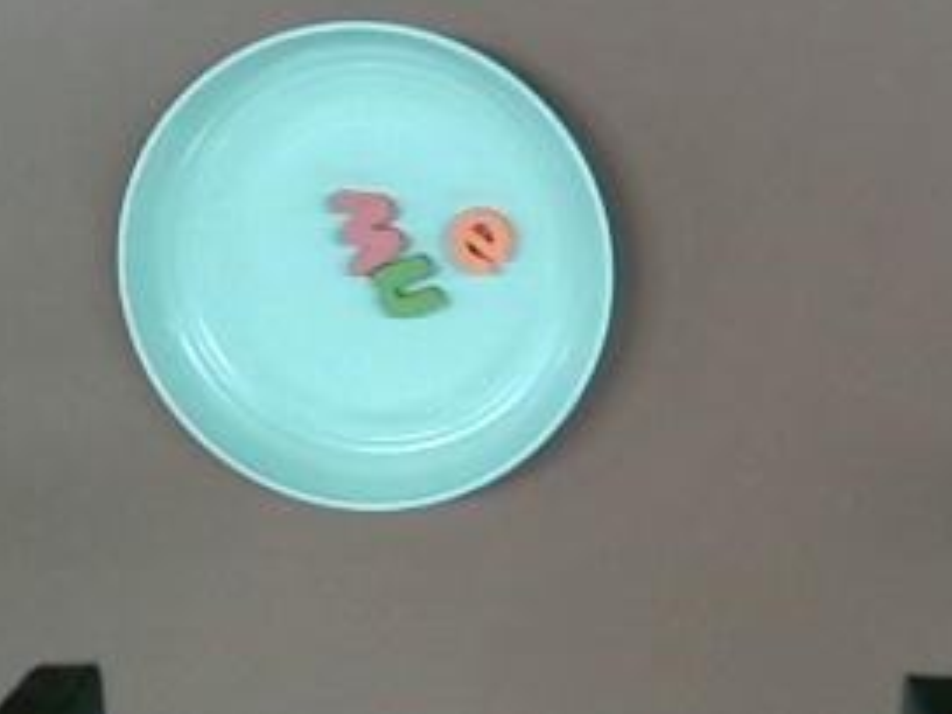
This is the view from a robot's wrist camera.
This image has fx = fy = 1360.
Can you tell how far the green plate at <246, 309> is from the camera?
Maybe 0.562 m.
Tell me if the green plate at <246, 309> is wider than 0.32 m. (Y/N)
N
